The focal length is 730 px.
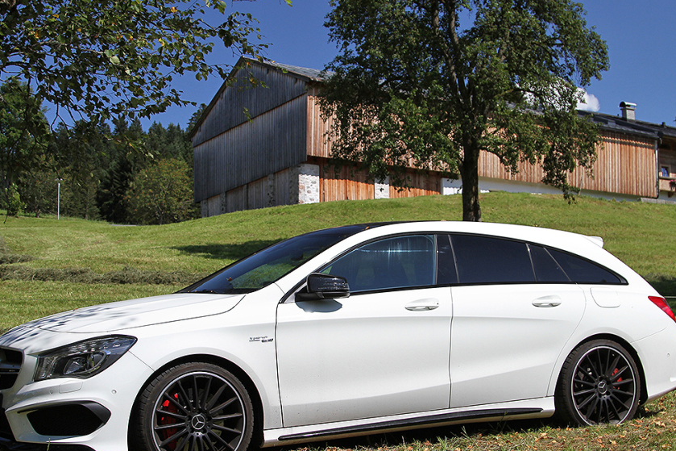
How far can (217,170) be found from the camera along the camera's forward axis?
170 ft

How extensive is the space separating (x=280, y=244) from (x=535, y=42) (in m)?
20.0

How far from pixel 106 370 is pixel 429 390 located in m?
2.21

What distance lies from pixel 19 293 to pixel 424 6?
635 inches

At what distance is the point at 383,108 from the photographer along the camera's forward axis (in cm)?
2308

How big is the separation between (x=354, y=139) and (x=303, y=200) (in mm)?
14745

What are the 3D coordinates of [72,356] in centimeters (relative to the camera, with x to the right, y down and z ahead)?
(-164, 81, 456)

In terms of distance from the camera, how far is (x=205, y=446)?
15.3 feet

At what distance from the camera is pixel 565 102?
80.0 feet

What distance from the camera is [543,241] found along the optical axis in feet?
19.9

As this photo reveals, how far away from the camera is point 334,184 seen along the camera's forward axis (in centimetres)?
4160

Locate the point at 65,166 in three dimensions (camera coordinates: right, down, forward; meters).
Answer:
(-3.57, -0.77, 9.67)

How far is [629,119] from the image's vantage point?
6118cm

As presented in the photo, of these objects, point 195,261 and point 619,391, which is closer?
point 619,391

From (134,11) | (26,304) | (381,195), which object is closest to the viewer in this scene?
(134,11)

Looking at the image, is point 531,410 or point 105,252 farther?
point 105,252

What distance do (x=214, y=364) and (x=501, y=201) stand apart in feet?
120

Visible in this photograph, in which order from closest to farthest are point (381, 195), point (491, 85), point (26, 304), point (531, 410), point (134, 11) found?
point (531, 410) < point (134, 11) < point (26, 304) < point (491, 85) < point (381, 195)

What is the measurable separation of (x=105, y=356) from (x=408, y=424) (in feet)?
6.95

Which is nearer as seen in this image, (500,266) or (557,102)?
(500,266)

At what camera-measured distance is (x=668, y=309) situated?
6254 mm

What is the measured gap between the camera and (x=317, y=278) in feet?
16.2

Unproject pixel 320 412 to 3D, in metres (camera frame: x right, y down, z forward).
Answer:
(-0.12, 1.27, 4.95)
